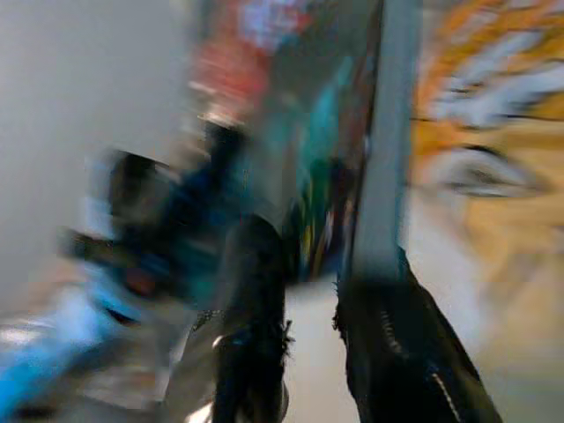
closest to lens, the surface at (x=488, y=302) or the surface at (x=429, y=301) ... the surface at (x=429, y=301)
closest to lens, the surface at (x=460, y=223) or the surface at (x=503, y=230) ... the surface at (x=503, y=230)
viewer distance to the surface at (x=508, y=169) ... 13 inches
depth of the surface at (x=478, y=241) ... 13 inches
